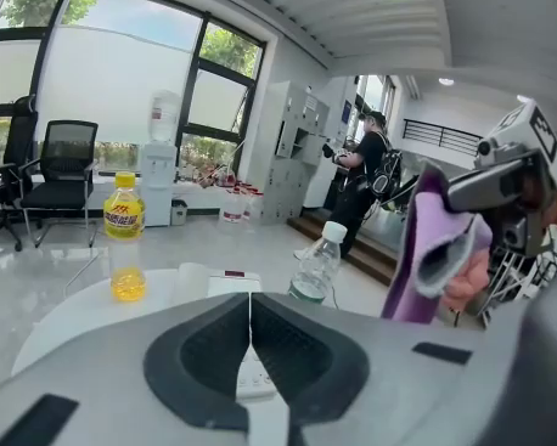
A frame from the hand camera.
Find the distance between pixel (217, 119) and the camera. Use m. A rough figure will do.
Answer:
2.1 m.
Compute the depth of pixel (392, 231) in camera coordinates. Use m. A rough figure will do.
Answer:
3.3 m.
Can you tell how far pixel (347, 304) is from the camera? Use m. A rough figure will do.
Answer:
1.5 m.
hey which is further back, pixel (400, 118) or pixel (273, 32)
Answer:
Pixel (400, 118).
